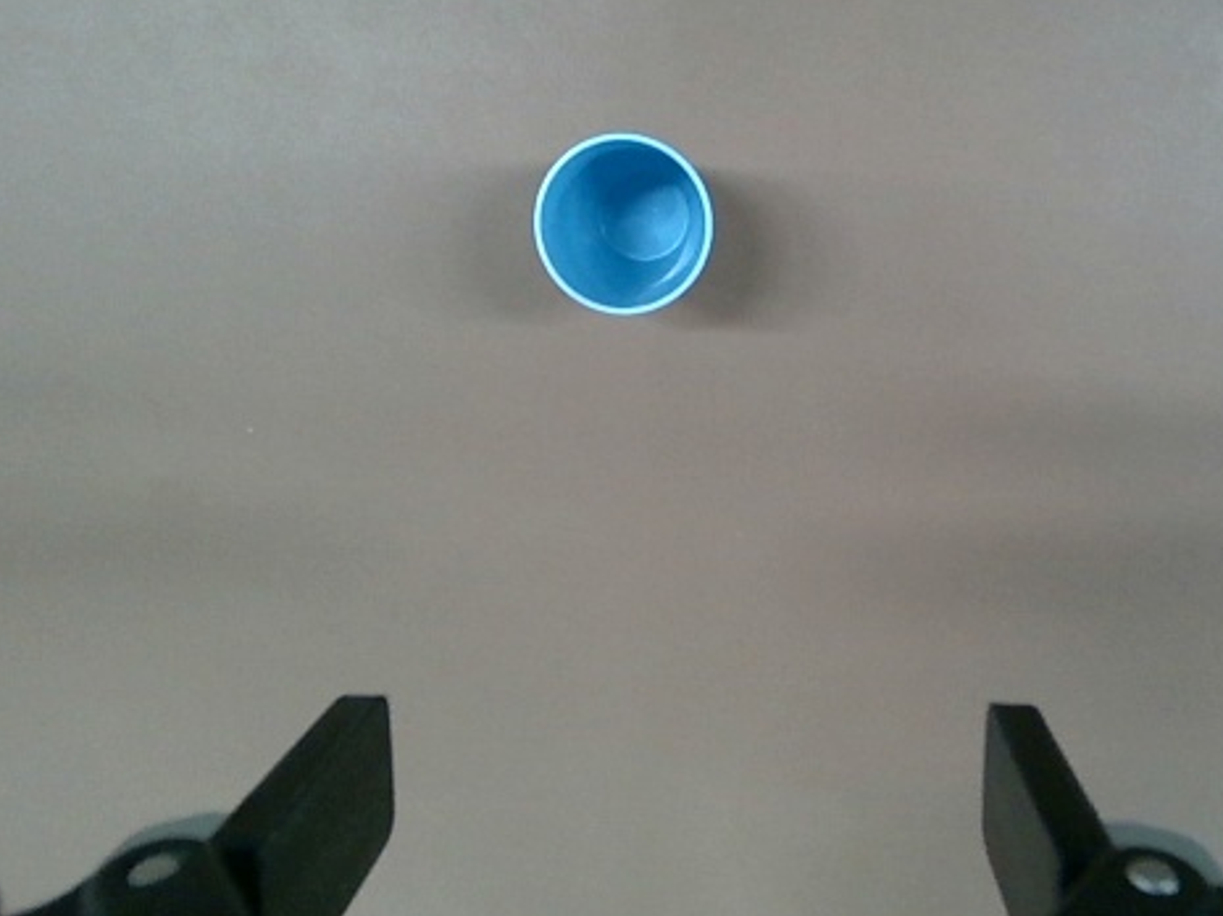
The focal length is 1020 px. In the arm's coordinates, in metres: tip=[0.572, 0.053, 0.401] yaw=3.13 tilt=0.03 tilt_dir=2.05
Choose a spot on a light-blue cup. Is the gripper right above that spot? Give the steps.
Light-blue cup: pixel (619, 203)
Going straight down, the gripper lands at: (726, 357)
Offset right in the picture: about -0.056 m
Offset up in the picture: about 0.085 m
Picture right, in the arm's axes = (cos(yaw), sin(yaw)) = (cos(3.13), sin(3.13)) = (-1.000, 0.012)
Picture up, in the arm's axes = (-sin(yaw), cos(yaw)) = (-0.012, -1.000)
Move = offset right * picture right + offset up * picture up = -0.056 * (-1.000, 0.012) + 0.085 * (-0.012, -1.000) = (0.055, -0.086) m
New position = tip + move = (0.572, 0.053) + (0.055, -0.086) = (0.627, -0.033) m
Length of the move = sqrt(0.055^2 + (-0.086)^2) = 0.102 m
Lined up (within 0.02 m)? 0.102 >= 0.02, so no
